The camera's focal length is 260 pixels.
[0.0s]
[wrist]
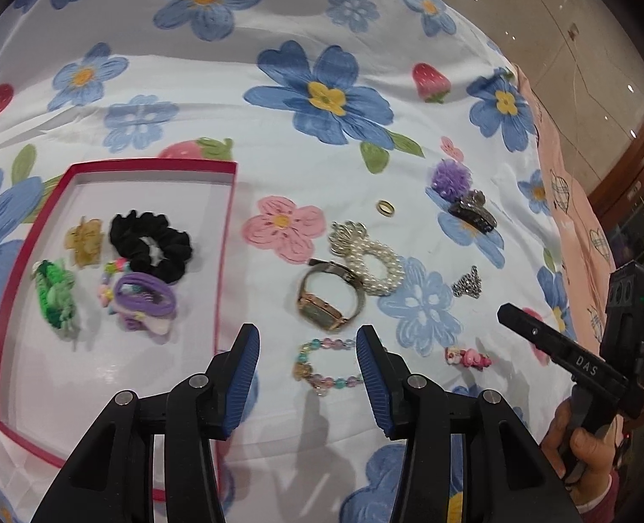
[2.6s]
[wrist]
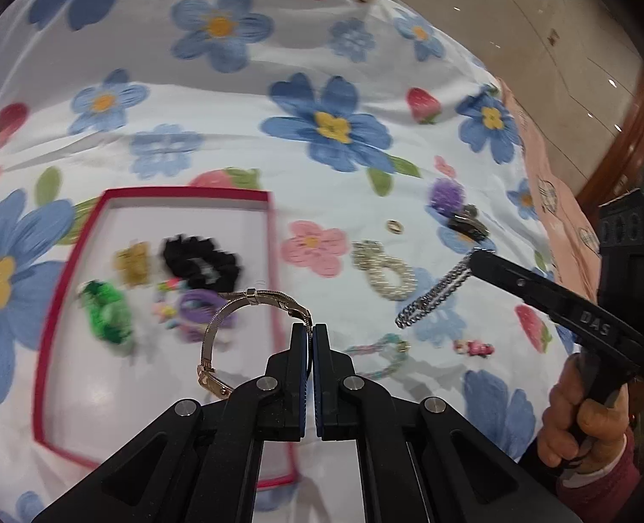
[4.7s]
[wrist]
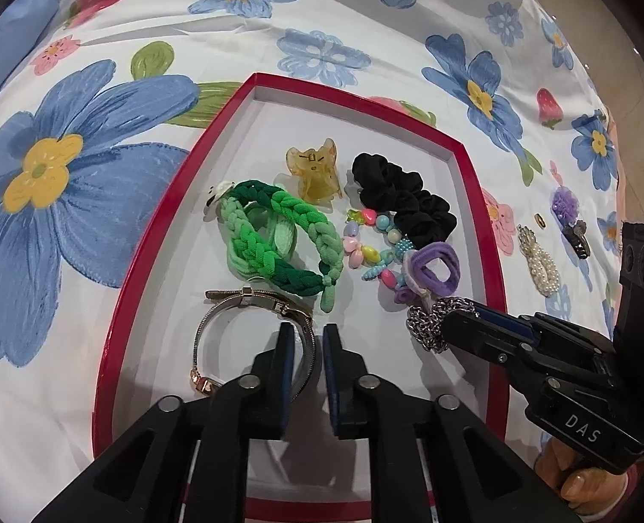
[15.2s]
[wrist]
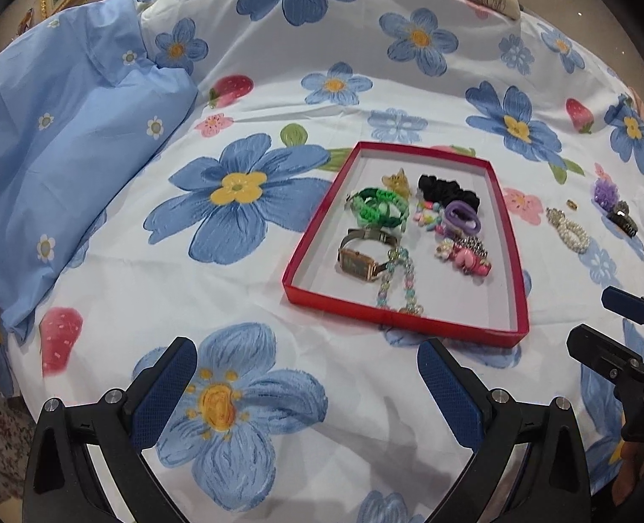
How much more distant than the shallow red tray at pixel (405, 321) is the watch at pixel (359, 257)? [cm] 4.2
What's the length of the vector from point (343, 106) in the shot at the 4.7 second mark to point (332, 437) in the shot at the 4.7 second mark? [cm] 25.1
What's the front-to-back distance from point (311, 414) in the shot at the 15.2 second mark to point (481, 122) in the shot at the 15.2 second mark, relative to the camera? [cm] 29.7
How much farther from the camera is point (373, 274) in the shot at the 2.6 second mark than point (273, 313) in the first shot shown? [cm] 9.5
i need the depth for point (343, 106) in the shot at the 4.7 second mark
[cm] 21.0
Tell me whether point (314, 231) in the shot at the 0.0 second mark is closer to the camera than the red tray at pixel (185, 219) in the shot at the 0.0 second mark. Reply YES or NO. NO
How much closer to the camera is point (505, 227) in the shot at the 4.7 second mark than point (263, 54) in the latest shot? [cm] 20.8
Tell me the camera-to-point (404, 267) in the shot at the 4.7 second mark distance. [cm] 13.9
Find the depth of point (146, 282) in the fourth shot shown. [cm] 24.2
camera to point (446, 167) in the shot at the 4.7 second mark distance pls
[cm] 23.5
